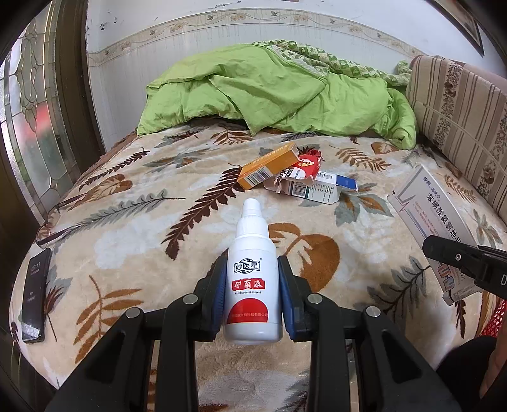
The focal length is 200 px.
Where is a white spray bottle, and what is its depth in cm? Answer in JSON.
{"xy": [253, 285], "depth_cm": 8.9}
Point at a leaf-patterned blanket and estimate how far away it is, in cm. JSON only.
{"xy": [127, 222], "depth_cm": 24.6}
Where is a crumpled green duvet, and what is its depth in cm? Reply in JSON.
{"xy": [278, 91], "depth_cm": 50.7}
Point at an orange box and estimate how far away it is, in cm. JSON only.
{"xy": [268, 165], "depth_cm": 27.3}
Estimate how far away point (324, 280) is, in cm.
17.4
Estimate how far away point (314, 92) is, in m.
0.533
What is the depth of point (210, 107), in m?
0.506
